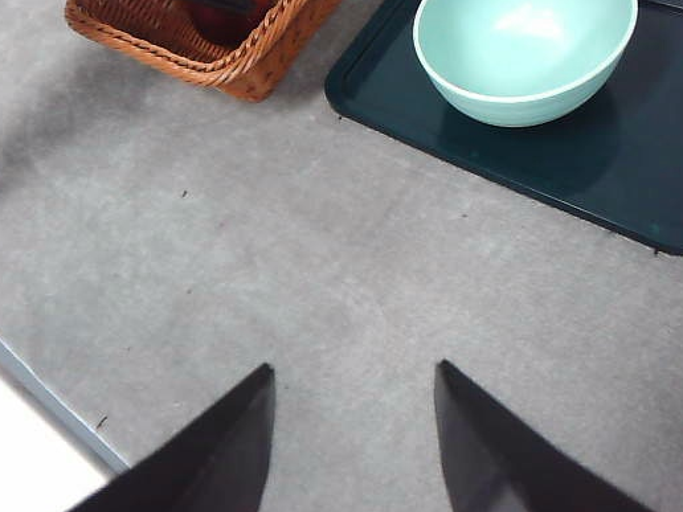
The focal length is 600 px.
In this photo, the way the dark tray @ [657, 160] must go, left or right, to reach the bowl @ [522, 29] is left.
Gripper direction (vertical, image) to get away from the bowl @ [522, 29]: down.
In image terms, the vertical direction the dark tray @ [657, 160] must move to reach the bowl @ [522, 29] is up.
